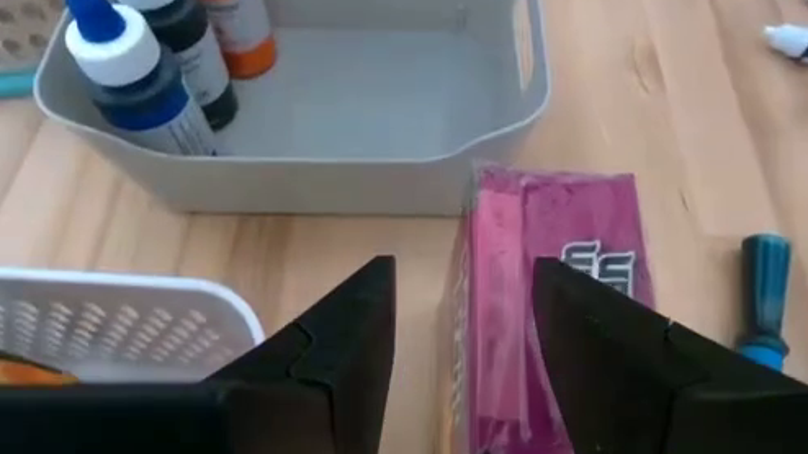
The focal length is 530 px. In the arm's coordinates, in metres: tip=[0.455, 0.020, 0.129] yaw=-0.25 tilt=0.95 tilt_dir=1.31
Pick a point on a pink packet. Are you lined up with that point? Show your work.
Pink packet: at (502, 309)
Where the gripper would land if it went straight down: (463, 308)
Gap right in the picture: about 0.008 m
Gap up in the picture: about -0.001 m
Picture right, in the arm's axes = (cos(yaw), sin(yaw)) = (cos(-0.25), sin(-0.25)) = (0.969, -0.247)
Picture up, in the arm's axes = (-sin(yaw), cos(yaw)) = (0.247, 0.969)
Move = gap right * picture right + gap up * picture up = 0.008 * (0.969, -0.247) + (-0.001) * (0.247, 0.969) = (0.008, -0.003) m
Target = tip + move = (0.455, 0.020) + (0.008, -0.003) = (0.463, 0.017) m
Distance to move = sqrt(0.008^2 + (-0.003)^2) = 0.009 m
Lined up (within 0.02 m)? 0.009 < 0.02, so yes
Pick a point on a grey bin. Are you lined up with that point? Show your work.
Grey bin: at (368, 75)
Where the gripper would land if it went straight down: (463, 308)
Gap right in the picture: about -0.039 m
Gap up in the picture: about 0.180 m
Picture right, in the arm's axes = (cos(yaw), sin(yaw)) = (cos(-0.25), sin(-0.25)) = (0.969, -0.247)
Picture up, in the arm's axes = (-sin(yaw), cos(yaw)) = (0.247, 0.969)
Move = gap right * picture right + gap up * picture up = -0.039 * (0.969, -0.247) + 0.180 * (0.247, 0.969) = (0.007, 0.184) m
Target = tip + move = (0.455, 0.020) + (0.007, 0.184) = (0.462, 0.204) m
Distance to move = sqrt(0.007^2 + 0.184^2) = 0.184 m
Lined up (within 0.02 m)? 0.184 >= 0.02, so no
